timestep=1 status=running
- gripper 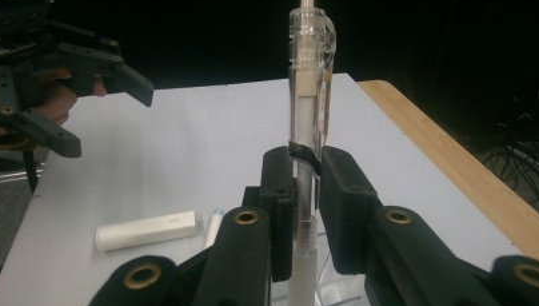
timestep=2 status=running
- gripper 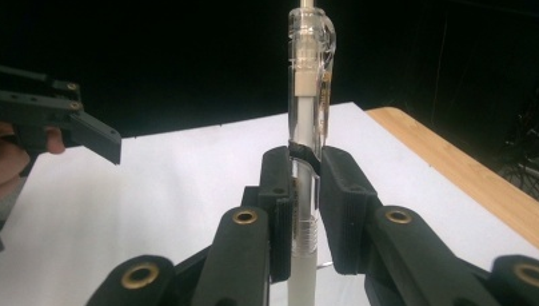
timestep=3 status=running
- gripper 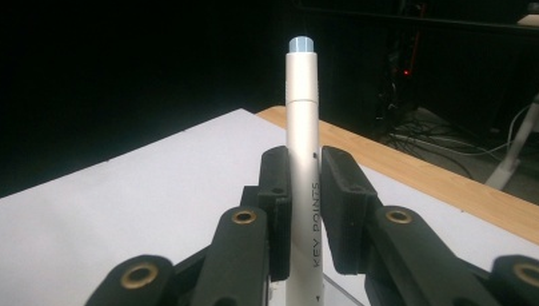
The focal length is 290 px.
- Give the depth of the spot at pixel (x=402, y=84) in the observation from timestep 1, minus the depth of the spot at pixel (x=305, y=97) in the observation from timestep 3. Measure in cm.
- 122.8 centimetres.
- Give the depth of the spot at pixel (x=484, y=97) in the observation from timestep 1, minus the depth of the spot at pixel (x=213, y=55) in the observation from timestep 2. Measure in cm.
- 68.2 centimetres.
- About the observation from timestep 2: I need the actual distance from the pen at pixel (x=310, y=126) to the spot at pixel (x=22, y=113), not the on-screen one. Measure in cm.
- 19.9 centimetres.
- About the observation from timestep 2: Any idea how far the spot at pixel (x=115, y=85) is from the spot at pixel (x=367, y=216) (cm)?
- 67.4 centimetres.
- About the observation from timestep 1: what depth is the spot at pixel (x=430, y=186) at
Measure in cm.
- 37.5 centimetres.
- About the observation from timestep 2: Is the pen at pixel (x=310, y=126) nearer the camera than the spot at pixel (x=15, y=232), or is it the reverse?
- The pen at pixel (x=310, y=126).
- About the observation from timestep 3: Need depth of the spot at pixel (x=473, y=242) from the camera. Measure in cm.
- 28.1 centimetres.
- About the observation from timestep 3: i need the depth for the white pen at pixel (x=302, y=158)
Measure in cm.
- 9.3 centimetres.
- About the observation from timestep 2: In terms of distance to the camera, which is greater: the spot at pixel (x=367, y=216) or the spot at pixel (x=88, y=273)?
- The spot at pixel (x=88, y=273).
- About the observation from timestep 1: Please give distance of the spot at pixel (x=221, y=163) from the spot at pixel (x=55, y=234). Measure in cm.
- 19.0 centimetres.
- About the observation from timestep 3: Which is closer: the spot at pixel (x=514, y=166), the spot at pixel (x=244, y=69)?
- The spot at pixel (x=244, y=69).
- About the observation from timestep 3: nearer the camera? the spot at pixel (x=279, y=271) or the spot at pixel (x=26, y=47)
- The spot at pixel (x=279, y=271).
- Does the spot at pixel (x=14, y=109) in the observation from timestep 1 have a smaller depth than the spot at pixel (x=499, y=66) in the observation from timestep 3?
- Yep.
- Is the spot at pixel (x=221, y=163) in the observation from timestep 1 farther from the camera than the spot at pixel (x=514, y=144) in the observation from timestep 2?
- Nope.
